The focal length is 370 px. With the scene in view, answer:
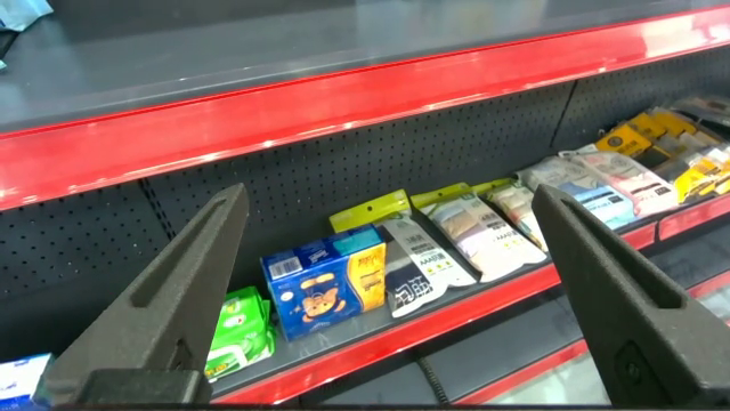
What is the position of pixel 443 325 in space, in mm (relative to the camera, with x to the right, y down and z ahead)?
(126, 184, 600)

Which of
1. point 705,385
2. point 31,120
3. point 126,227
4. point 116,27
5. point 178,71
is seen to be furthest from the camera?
point 126,227

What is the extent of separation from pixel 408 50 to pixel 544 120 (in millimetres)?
657

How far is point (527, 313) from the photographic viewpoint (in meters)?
1.020

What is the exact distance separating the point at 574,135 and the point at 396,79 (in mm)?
777

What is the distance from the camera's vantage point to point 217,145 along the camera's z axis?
0.244 metres

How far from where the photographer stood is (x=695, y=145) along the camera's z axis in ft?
2.665

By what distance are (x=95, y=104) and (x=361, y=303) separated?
42.8 cm

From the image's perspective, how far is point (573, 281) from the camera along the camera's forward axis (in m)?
0.105

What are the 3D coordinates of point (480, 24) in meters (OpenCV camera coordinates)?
(0.100, -0.162, 0.320)

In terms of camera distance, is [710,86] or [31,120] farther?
[710,86]

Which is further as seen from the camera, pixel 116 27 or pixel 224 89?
pixel 116 27

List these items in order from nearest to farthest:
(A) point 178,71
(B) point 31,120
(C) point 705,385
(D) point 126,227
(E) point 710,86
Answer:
(C) point 705,385 → (B) point 31,120 → (A) point 178,71 → (D) point 126,227 → (E) point 710,86

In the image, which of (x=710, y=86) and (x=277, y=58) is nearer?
(x=277, y=58)

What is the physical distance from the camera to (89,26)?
33.1 cm

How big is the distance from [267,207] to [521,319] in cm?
75.9

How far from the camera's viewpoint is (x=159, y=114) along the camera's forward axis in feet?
0.741

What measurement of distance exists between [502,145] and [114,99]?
29.03 inches

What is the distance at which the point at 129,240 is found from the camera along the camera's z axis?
587 millimetres

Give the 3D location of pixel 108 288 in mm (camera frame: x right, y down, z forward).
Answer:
(-431, 128, 623)

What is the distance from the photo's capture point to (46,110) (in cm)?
21.4

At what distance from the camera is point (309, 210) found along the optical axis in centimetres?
68.9

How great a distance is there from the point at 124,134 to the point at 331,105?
131 mm
